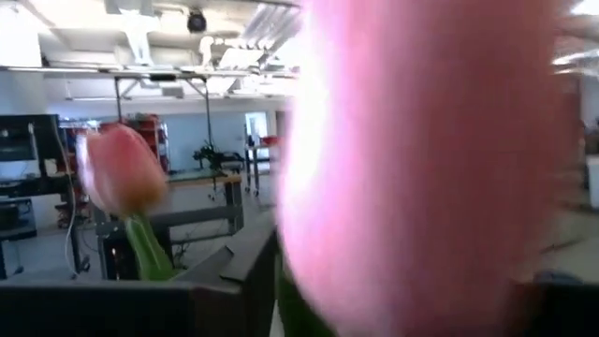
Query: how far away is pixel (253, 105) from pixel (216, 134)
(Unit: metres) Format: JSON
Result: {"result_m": 0.80}
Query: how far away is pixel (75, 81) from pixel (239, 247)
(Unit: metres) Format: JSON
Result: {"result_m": 5.72}
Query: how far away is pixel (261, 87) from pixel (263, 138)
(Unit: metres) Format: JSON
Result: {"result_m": 0.93}
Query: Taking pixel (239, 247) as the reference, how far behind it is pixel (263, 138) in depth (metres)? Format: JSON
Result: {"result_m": 4.71}
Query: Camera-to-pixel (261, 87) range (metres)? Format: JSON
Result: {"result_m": 5.08}
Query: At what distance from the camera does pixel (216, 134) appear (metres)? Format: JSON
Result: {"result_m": 4.59}
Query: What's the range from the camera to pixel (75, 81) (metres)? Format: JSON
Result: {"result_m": 4.49}
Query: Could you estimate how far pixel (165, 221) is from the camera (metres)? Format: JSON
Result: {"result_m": 2.84}
